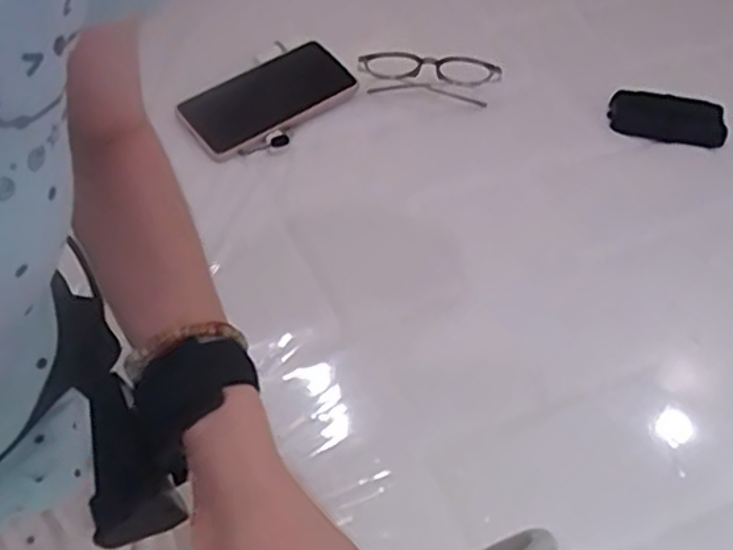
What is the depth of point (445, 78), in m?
0.76
